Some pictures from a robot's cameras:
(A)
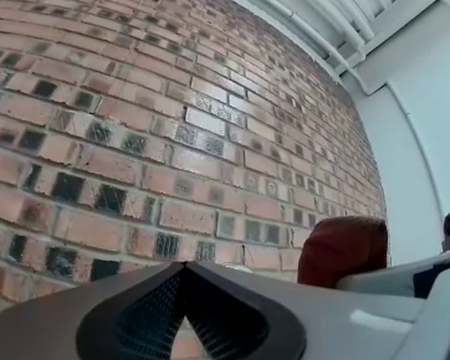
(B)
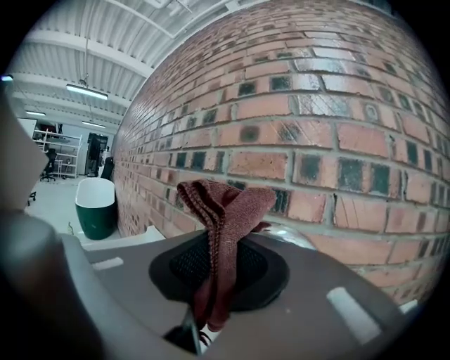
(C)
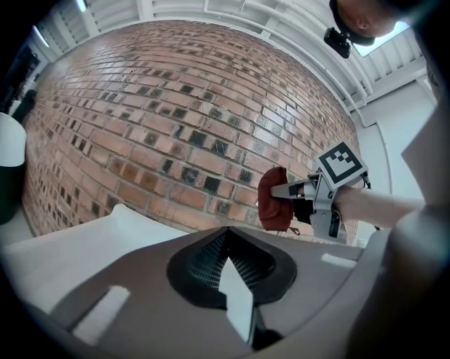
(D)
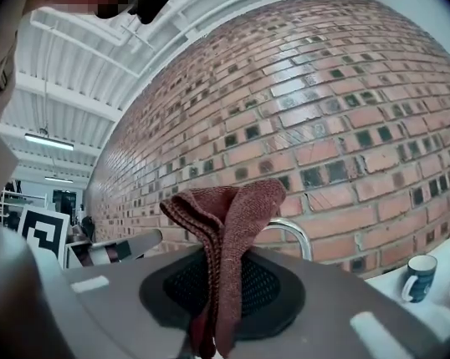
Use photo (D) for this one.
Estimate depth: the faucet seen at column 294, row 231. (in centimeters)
The camera is 21.7 centimeters from the faucet seen at column 294, row 231.

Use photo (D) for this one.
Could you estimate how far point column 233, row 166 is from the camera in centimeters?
The depth is 39.9 centimeters.

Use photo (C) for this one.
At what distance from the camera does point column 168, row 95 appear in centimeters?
About 31.3 centimeters from the camera.

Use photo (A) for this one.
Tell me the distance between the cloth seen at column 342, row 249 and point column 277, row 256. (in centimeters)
approx 35.6 centimeters

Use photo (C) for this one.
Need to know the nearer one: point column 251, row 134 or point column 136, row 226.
Point column 136, row 226, by the look of it.

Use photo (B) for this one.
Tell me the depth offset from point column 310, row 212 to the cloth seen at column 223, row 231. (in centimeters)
Approximately -5.1 centimeters.

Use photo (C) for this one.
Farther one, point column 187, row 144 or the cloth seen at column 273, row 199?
The farther one is point column 187, row 144.

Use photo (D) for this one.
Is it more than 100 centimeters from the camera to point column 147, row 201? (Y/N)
N

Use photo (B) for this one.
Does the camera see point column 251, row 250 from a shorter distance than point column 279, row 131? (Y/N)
Y

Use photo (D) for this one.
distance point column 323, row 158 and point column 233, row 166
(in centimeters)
I get 25.7 centimeters.

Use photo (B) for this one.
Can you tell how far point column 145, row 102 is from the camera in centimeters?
Its depth is about 73.6 centimeters.

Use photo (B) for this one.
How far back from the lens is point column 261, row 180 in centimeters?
I'd say 18.5 centimeters.

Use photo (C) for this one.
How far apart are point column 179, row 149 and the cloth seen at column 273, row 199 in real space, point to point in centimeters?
Close to 30.4 centimeters.

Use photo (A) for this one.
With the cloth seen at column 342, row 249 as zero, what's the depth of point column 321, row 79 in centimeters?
I'd say 108.9 centimeters.

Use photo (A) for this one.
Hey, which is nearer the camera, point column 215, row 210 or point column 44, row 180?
Looks like point column 44, row 180.

